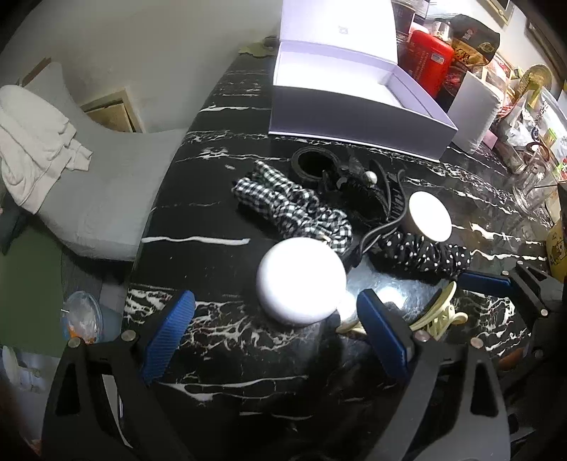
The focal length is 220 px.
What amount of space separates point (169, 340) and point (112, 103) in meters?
0.902

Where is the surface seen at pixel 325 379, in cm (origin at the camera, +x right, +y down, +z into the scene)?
(3.1, 9.6, 11.1)

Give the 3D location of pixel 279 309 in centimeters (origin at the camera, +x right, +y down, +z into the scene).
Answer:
(0.1, 4.1, 10.4)

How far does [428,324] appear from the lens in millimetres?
120

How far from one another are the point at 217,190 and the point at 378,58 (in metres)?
0.377

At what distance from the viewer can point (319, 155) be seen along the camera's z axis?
0.559ft

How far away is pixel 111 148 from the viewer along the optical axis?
0.568 metres

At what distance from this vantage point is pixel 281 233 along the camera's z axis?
0.482 ft

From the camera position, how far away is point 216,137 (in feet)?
0.702

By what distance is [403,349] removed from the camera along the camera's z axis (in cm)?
6.2

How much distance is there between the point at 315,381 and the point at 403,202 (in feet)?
0.487

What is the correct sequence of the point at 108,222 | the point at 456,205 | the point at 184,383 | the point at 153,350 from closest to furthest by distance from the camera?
the point at 153,350
the point at 184,383
the point at 456,205
the point at 108,222

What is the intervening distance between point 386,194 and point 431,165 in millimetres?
128

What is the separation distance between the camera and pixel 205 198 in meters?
0.174

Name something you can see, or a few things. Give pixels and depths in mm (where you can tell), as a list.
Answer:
- glass jar (532, 181)
- red container (431, 60)
- black marble table (213, 340): 121 mm
- round white case (301, 280): 109 mm
- open white box (354, 117): 190 mm
- white block (475, 106)

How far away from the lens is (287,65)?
1.036ft

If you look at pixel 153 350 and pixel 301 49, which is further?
pixel 301 49
